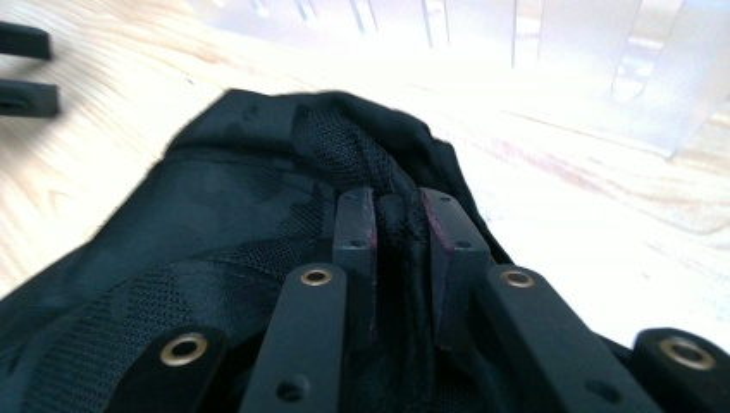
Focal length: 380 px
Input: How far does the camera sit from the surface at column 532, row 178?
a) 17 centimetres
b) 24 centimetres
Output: a
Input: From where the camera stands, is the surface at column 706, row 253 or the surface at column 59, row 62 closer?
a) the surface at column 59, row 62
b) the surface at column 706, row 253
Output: b
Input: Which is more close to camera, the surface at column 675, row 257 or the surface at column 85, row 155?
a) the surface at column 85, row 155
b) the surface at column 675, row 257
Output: b
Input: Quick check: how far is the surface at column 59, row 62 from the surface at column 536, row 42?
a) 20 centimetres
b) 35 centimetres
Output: b
